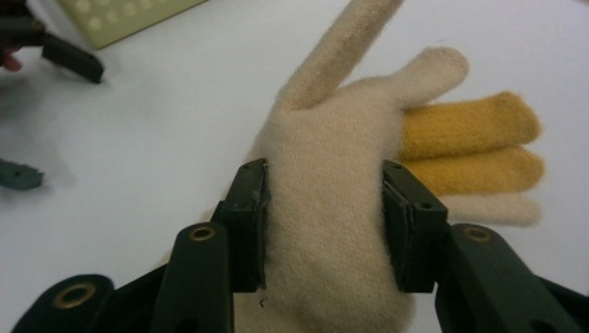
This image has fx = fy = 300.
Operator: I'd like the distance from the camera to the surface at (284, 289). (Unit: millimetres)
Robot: Roughly 75 millimetres from the viewpoint.
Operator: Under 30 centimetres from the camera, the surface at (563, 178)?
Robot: Yep
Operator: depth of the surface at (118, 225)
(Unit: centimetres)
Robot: The camera is 17.9 centimetres from the surface at (118, 225).
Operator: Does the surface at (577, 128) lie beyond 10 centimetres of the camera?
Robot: Yep
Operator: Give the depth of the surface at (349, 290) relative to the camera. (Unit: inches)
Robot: Maybe 2.9 inches.
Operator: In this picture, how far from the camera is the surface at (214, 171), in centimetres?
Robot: It's about 19.6 centimetres away.
